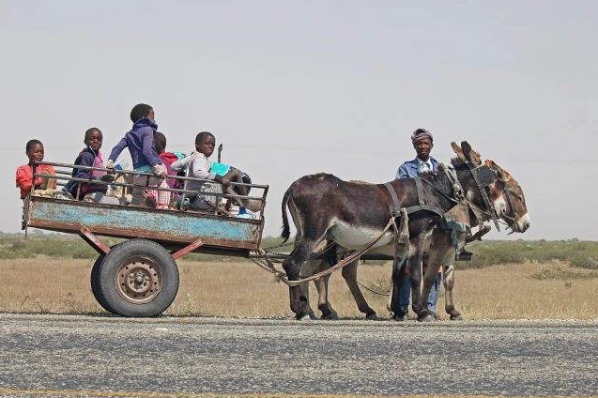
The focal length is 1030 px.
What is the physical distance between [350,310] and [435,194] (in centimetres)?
676

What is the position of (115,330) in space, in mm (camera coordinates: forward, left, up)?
(9834, 1736, -1251)

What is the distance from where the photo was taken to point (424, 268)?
46.9ft

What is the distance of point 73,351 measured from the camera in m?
8.38

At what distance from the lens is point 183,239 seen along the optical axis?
1265 cm

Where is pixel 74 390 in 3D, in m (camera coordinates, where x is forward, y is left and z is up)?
(6.74, 1.46, -1.24)

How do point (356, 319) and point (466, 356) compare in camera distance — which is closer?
point (466, 356)

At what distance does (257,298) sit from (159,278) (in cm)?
1432

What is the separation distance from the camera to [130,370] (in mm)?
7550

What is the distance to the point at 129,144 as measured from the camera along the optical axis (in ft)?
42.9

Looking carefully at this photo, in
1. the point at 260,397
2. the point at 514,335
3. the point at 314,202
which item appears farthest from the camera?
the point at 314,202

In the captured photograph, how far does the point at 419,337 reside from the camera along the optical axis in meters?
10.0

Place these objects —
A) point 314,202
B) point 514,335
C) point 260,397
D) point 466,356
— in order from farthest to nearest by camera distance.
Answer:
point 314,202, point 514,335, point 466,356, point 260,397

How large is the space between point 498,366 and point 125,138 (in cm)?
654

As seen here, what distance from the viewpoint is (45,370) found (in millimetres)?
7468

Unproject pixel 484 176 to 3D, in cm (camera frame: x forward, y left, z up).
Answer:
(1381, -249, 31)

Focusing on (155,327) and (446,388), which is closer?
(446,388)

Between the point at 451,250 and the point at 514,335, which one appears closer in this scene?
the point at 514,335

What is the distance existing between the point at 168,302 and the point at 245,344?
359cm

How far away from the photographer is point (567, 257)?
195 feet

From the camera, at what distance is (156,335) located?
9548 millimetres

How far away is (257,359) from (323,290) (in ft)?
17.6

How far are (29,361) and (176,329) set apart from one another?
2.57m
